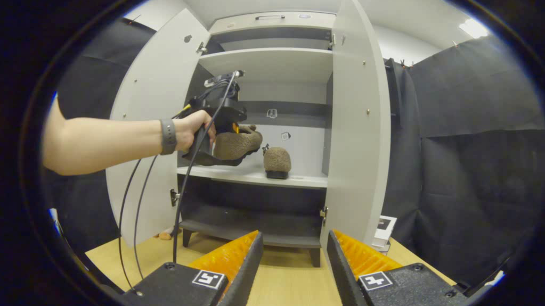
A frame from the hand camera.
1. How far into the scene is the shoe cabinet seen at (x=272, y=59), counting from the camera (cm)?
51.2 cm.
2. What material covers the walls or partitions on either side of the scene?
Black fabric
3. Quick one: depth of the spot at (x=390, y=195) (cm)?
The depth is 85.2 cm.
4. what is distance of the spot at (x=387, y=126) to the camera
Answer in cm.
That's 16.1 cm.
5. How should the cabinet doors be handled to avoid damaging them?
Each door should be swung gently on its hinges without being forced past its natural range.
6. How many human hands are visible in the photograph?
One human hand is visible.
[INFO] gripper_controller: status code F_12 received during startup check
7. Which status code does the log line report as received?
The log line reports status code F_12.
